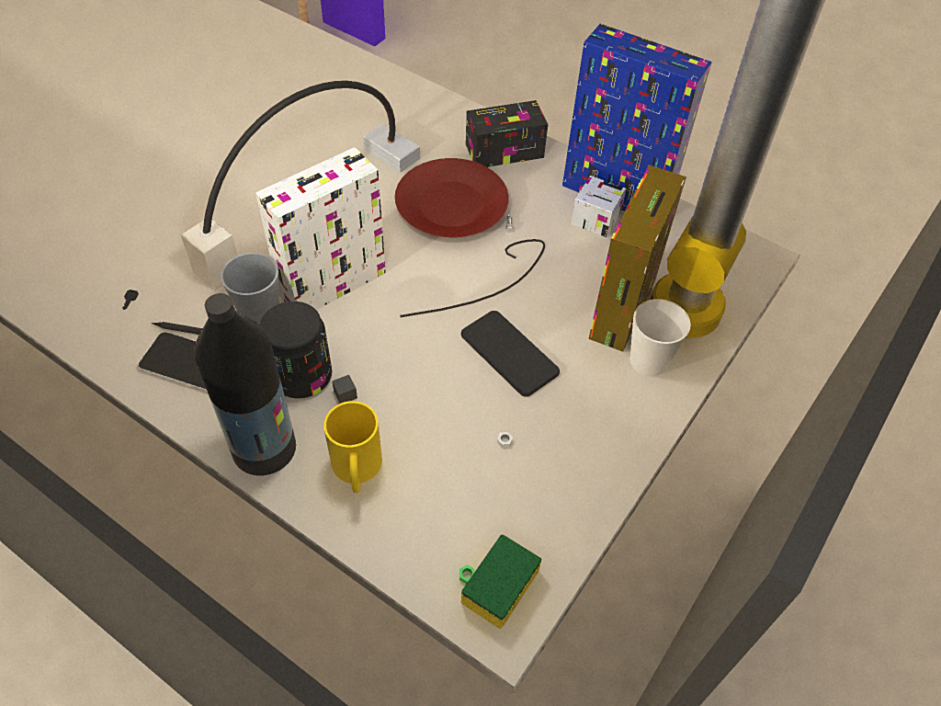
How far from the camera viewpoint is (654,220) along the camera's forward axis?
1.181 metres

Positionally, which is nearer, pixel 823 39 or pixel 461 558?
pixel 461 558

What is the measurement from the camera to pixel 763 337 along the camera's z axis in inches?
88.48

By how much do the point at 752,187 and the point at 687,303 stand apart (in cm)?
23.1

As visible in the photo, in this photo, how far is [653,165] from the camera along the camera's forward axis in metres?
1.402

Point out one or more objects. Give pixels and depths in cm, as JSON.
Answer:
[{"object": "mug", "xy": [353, 431], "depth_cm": 119.7}, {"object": "cube", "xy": [345, 389], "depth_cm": 123.7}]

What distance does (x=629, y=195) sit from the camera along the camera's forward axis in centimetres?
147.3

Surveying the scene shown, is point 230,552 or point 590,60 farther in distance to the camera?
point 230,552

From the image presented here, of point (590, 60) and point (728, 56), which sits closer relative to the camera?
point (590, 60)

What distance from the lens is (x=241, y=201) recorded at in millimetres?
1492

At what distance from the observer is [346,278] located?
1.351 metres

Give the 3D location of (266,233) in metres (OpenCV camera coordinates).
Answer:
(-0.294, -0.172, 1.253)

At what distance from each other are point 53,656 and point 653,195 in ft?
4.735

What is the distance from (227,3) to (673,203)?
115.3cm

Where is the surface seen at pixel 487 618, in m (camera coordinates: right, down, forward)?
(0.021, 0.323, 1.062)

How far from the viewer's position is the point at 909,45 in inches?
119.73

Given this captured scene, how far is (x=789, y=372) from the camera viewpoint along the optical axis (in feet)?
7.163

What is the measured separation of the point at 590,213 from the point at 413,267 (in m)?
0.307
